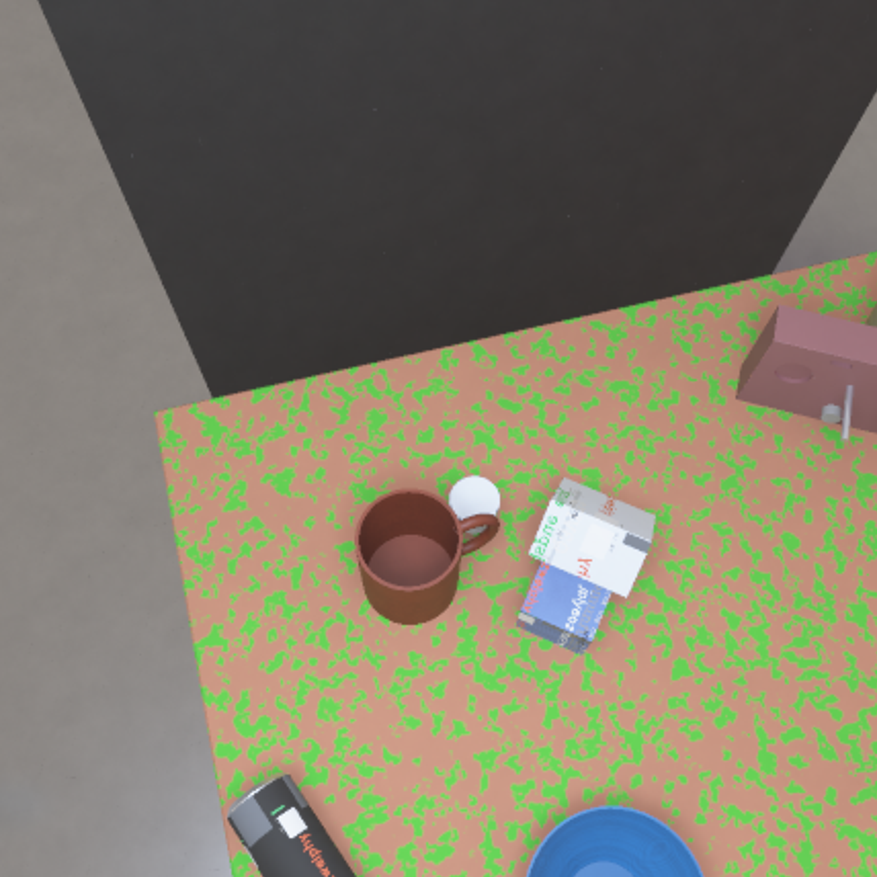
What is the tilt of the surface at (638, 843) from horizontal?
51°

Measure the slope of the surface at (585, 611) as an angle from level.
0°

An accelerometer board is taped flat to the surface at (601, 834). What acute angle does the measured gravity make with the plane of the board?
39°

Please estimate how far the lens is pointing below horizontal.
65°

